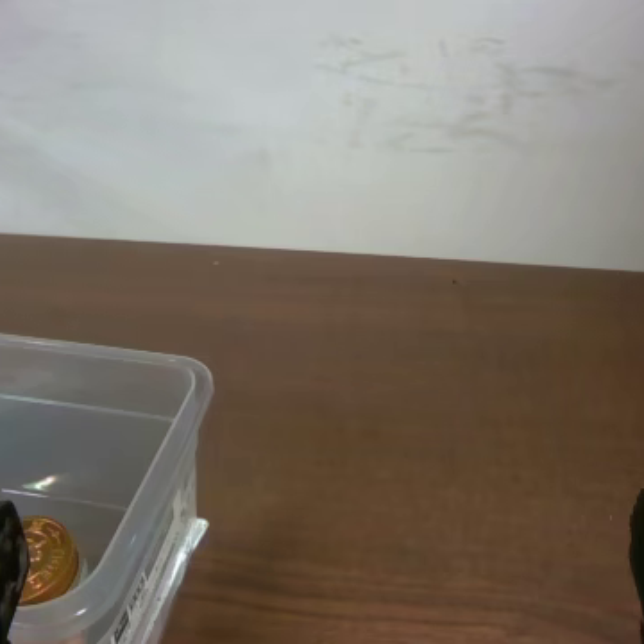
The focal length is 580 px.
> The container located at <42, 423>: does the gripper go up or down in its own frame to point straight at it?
Down
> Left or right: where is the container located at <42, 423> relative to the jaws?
Left
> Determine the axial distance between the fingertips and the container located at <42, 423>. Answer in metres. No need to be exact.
About 0.17 m
